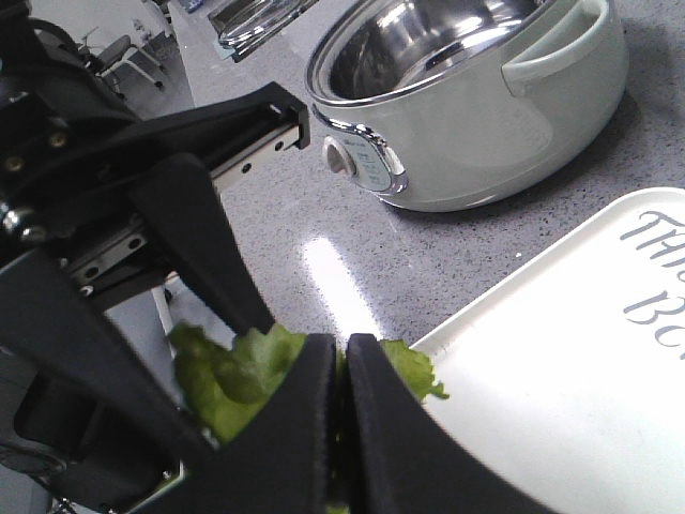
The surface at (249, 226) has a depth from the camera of 0.613 meters.
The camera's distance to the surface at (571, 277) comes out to 0.353 meters.
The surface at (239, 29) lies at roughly 1.239 meters from the camera.
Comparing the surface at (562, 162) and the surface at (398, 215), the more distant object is the surface at (398, 215).
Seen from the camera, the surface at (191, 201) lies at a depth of 0.152 meters.
